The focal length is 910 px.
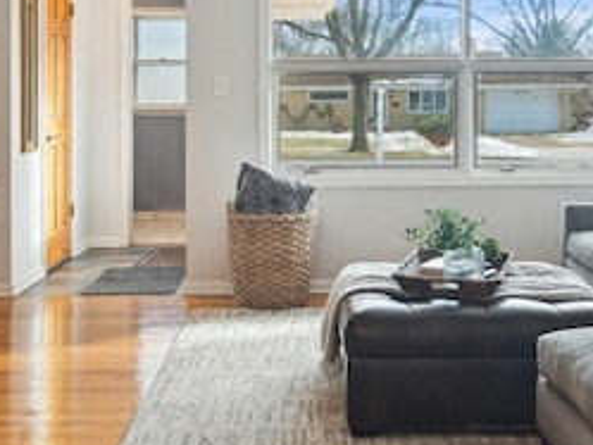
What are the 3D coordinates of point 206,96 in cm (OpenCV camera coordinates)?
(-53, -74, 531)

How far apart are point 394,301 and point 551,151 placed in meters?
2.60

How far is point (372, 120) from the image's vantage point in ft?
17.9

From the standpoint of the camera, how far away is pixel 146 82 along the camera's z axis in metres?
8.06

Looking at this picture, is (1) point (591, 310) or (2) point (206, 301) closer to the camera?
(1) point (591, 310)

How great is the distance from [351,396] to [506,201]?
264 centimetres

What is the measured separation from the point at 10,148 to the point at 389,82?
226cm

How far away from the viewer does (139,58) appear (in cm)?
797

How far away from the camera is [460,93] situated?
539cm

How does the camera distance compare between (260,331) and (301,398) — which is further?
(260,331)

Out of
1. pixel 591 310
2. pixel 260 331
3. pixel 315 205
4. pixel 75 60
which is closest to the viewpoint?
pixel 591 310

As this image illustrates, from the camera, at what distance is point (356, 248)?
543 cm

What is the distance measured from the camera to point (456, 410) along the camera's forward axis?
120 inches

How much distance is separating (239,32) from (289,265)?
55.1 inches

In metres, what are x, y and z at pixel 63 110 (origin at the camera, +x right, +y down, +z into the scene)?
(-1.66, -0.81, 6.52)

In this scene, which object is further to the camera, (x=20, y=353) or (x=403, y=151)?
(x=403, y=151)

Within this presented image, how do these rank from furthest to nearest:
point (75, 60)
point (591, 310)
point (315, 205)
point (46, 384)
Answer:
point (75, 60)
point (315, 205)
point (46, 384)
point (591, 310)

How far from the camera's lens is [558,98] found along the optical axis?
17.7ft

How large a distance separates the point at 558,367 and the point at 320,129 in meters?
3.21

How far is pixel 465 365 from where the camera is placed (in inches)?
119

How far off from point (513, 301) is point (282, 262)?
79.3 inches

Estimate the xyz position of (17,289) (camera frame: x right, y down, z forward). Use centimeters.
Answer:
(-163, 38, 550)

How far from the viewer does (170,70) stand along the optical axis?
799cm
